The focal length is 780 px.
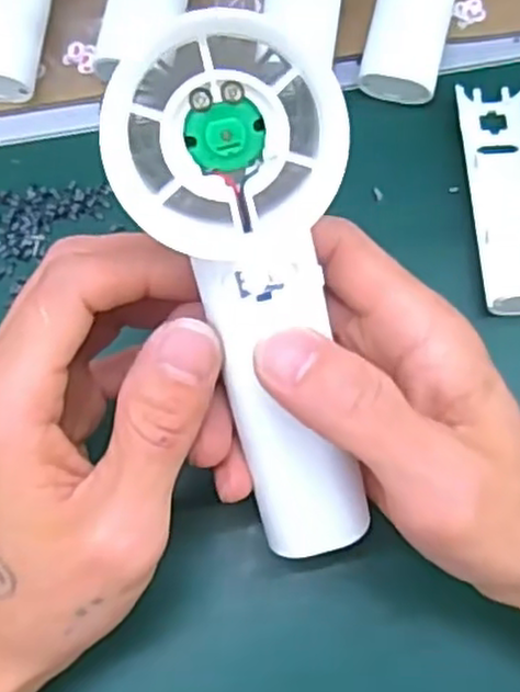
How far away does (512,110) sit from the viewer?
1.113 ft

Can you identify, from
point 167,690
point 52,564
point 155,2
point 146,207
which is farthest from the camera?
point 155,2

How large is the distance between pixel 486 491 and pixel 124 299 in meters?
0.11

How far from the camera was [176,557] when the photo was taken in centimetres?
29.5

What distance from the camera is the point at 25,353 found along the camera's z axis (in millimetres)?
209

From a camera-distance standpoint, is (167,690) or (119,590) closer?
(119,590)

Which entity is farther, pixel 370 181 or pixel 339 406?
pixel 370 181

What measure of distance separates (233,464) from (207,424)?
17mm

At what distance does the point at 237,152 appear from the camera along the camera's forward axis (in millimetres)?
190

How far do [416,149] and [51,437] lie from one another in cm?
20.6

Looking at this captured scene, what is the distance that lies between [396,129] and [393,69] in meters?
0.03

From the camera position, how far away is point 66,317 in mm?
211

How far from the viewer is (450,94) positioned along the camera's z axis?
33.5 cm

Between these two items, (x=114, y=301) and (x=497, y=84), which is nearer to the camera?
(x=114, y=301)

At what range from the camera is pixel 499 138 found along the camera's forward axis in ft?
1.11

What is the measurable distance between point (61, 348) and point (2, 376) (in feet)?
0.05

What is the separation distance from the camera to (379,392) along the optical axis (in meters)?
0.20

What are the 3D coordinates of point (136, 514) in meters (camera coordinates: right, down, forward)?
(-0.032, 0.044, 0.209)

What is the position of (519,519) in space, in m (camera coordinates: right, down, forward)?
(0.069, 0.046, 0.207)

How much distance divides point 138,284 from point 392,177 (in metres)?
0.16

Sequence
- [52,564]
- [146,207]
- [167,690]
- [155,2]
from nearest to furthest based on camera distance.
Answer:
[146,207] < [52,564] < [167,690] < [155,2]

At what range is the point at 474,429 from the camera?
20.5 centimetres

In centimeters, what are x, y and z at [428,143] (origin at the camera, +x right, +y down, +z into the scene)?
(7.4, -8.9, 33.5)
